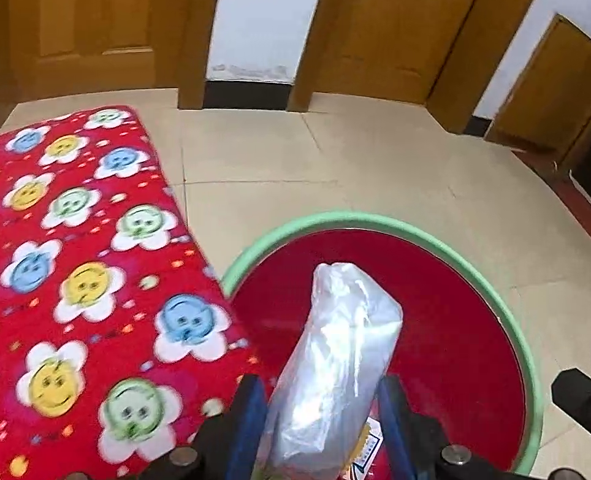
**How far from the camera would you say the green-rimmed red bin @ 510,325 is?**
25.7 cm or so.

**Could you estimate how far the spot at 286,187 is from the camera?**
Depth: 118.7 cm.

**What depth would a depth sensor at the camera report for the spot at 499,388?**
It's 25.2 cm away.

**Could you estimate how far the red flowered cloth @ 26,312 is from the camera?**
Its depth is about 15.6 cm.

**How far back from the spot at 200,310 is the spot at 358,177 along the optical axis?**
Just about 113.4 cm.

**How far from the camera would you say the spot at 322,81 is?**
170.9 cm from the camera.

**Estimate the camera's range to the spot at 93,319.**
Roughly 16.2 cm from the viewpoint.

